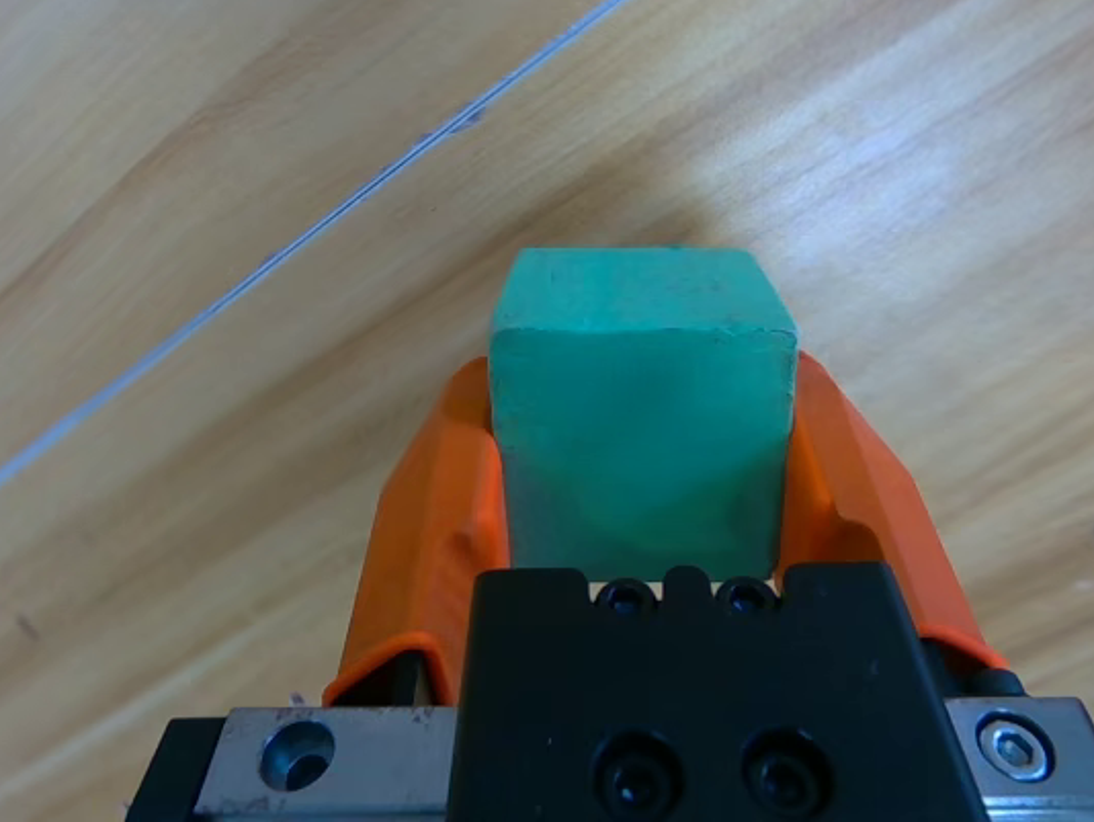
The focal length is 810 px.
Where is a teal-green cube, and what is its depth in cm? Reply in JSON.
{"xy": [640, 361], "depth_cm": 10.6}
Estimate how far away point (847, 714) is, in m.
0.066
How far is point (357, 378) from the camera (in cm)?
17.6
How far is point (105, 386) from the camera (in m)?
0.179
